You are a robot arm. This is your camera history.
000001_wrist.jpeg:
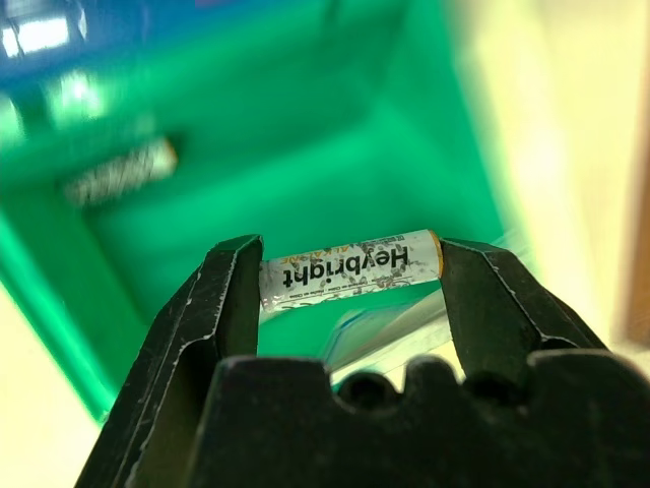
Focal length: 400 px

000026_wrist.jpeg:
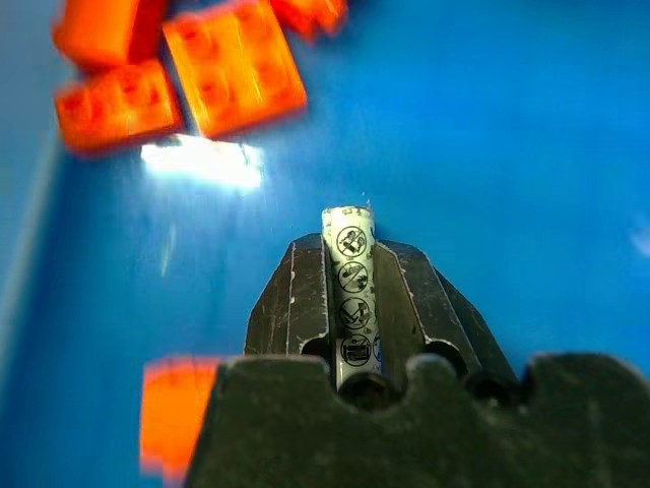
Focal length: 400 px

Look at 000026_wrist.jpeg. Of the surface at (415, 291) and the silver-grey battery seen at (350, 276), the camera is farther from the silver-grey battery seen at (350, 276).
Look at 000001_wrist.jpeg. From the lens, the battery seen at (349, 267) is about 10.6 cm away.
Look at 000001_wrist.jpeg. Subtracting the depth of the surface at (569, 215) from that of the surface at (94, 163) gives -6.7 cm.
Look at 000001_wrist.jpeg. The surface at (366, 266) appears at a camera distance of 10.6 cm.
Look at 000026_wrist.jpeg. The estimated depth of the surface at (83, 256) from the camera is 10.5 cm.
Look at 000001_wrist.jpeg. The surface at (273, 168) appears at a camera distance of 18.1 cm.
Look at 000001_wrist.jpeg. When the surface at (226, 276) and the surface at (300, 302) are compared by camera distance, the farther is the surface at (300, 302).
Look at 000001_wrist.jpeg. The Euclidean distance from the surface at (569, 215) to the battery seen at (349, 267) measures 18.1 cm.
